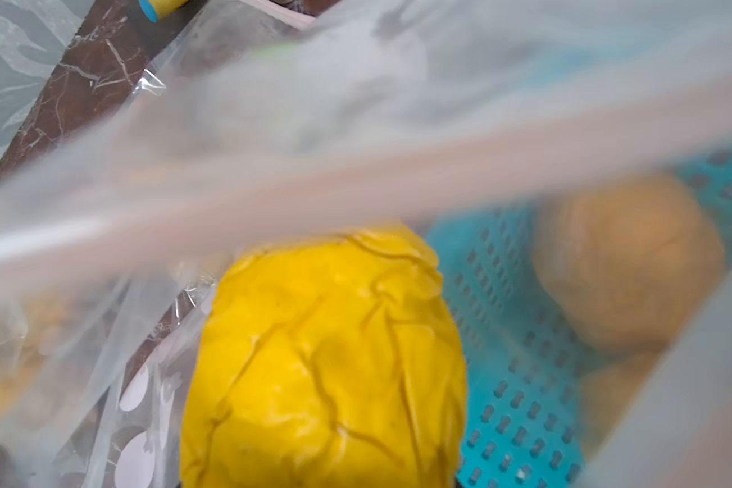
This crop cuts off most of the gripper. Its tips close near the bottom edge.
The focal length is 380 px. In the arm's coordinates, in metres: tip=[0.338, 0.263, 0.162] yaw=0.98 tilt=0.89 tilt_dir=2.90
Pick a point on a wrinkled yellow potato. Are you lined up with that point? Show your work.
Wrinkled yellow potato: pixel (323, 404)
Spot straight below the gripper: (318, 475)
Offset right in the picture ≈ 0.015 m
Offset up in the picture ≈ 0.015 m
Picture right, in the arm's axes = (cos(yaw), sin(yaw)) = (cos(0.98), sin(0.98)) = (0.557, 0.830)
Picture up, in the arm's axes = (-sin(yaw), cos(yaw)) = (-0.830, 0.557)
Move = offset right × picture right + offset up × picture up = 0.015 × (0.557, 0.830) + 0.015 × (-0.830, 0.557) = (-0.004, 0.021) m
New position = tip + move = (0.338, 0.263) + (-0.004, 0.021) = (0.334, 0.284) m
Length of the move = √((-0.004)² + 0.021²) = 0.021 m
Lined up (within 0.02 m)? 0.021 ≥ 0.02, so no
